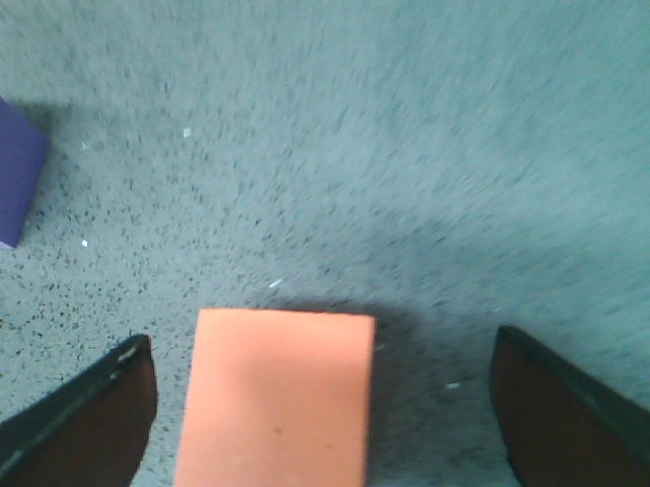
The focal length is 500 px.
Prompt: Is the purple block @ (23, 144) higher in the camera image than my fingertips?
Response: Yes

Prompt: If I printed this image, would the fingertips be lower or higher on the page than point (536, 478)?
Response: Higher

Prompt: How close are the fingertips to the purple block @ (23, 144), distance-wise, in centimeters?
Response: About 21.2 centimeters

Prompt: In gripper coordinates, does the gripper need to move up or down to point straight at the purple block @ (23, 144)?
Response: Up

